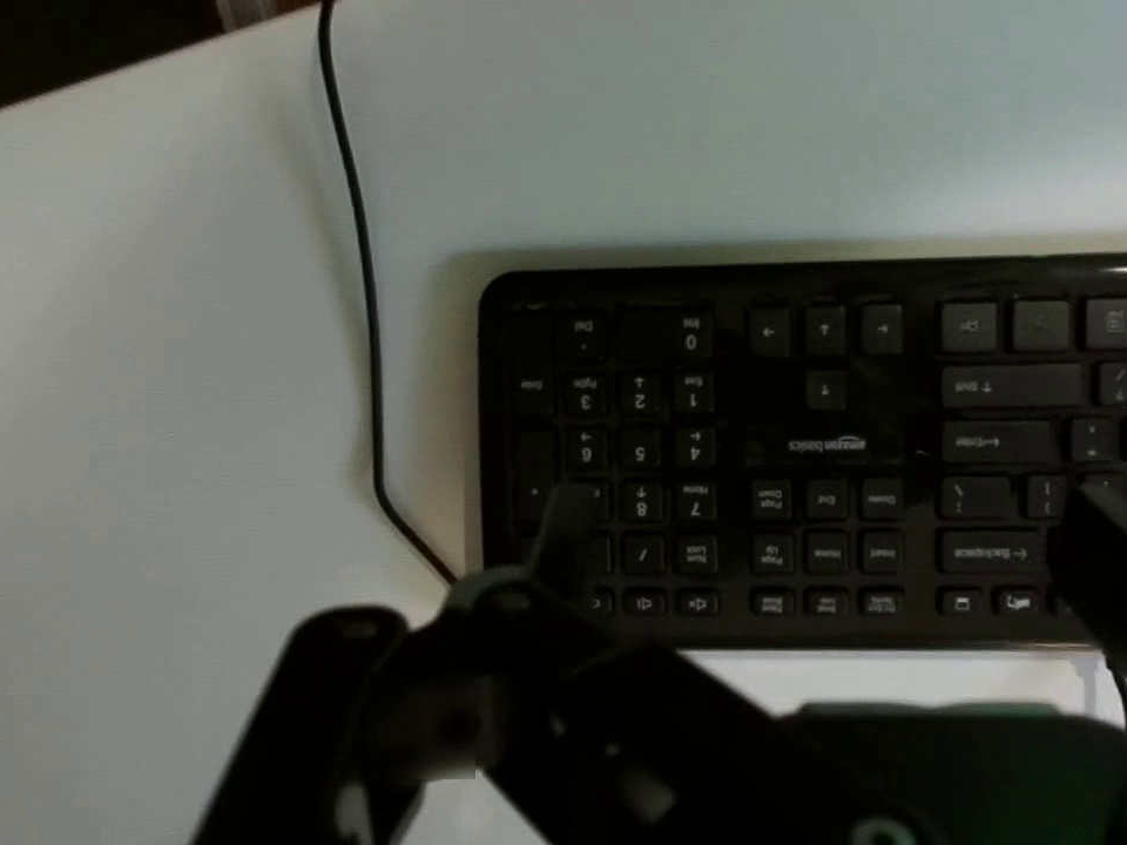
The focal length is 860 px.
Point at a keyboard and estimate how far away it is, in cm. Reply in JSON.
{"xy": [832, 424], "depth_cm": 29.8}
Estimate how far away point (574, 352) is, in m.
0.303
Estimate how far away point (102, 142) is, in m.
0.324
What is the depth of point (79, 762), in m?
0.363
